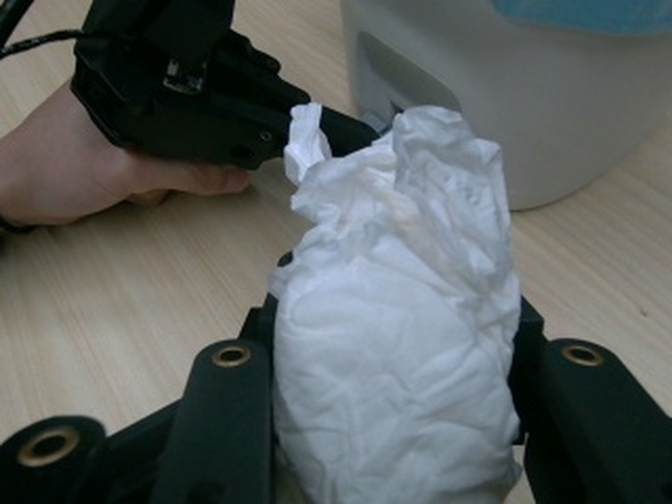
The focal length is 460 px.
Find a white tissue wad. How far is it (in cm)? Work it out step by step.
Location: (395, 286)
Edges: (280, 304), (519, 304)
Size in the image = 519 − 280 = 239 px
Physical size ≈ 4.2 cm
Depth = focal length × physical size / size in the image = 460 × 4.2 / 239 = 8.1 cm
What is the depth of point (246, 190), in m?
0.269
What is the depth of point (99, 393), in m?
0.213
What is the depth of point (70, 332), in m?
0.229
